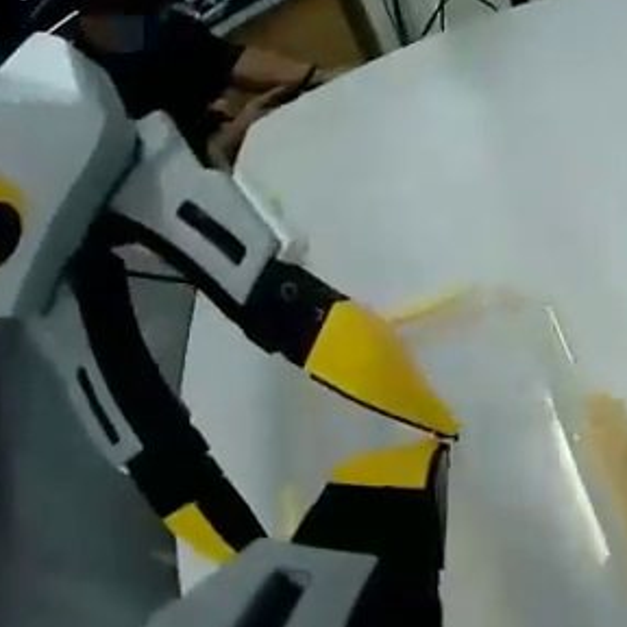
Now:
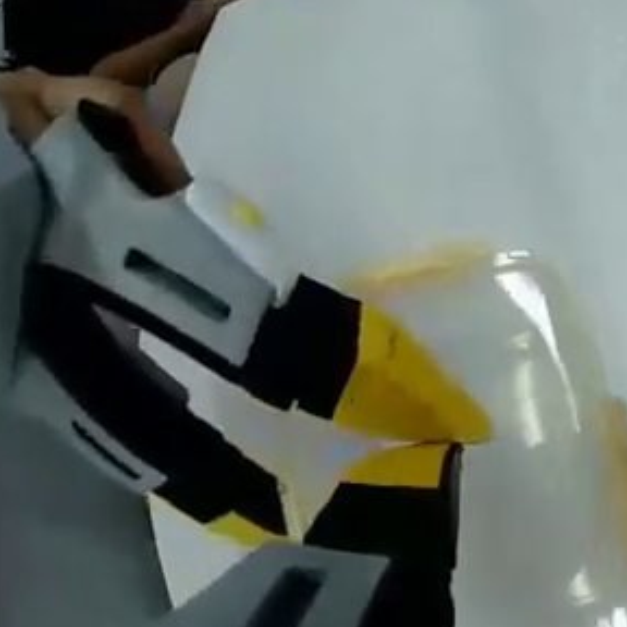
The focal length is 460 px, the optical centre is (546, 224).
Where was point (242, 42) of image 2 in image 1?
[272, 149]
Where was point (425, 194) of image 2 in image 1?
[442, 260]
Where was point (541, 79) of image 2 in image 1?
[543, 147]
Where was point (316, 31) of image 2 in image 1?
[339, 133]
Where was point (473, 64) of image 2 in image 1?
[481, 143]
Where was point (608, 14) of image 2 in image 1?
[601, 82]
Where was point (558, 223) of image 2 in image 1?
[567, 269]
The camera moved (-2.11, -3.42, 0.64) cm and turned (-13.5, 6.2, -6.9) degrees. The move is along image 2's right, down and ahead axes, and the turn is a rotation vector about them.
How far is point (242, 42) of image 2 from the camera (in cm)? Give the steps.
Same point in image 1: (272, 149)
Lens distortion: too large to triangulate
Depth: about 36.0 cm
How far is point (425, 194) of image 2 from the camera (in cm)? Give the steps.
Same point in image 1: (442, 260)
Lens distortion: small
With the camera's turn undone = (442, 260) rotated by (13.5, -6.2, 6.9) degrees = (389, 134)
Parallax in y = 134 - 194 = -60 px
Pixels from centre = 134 - 224 = -90 px
Depth = (focal length * move down - pixels from centre * move ahead) / parallax = (460 * (-3.42) - (-90) * 0.64) / (-60) = (-1573.2 - (-57.6)) / (-60) = -1515.6 / (-60) = 25.3 cm
